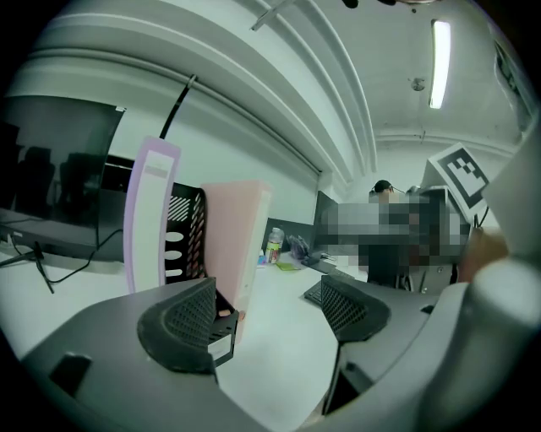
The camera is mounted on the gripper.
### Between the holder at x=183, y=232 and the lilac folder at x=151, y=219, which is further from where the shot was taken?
The holder.

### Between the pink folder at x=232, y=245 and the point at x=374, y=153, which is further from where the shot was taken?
The point at x=374, y=153.

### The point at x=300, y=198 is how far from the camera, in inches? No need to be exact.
Roughly 58 inches.

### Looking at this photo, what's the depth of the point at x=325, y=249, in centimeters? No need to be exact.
Roughly 71 centimeters.

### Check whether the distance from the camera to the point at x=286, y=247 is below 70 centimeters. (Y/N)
N.

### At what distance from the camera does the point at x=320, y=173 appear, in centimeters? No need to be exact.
Roughly 171 centimeters.

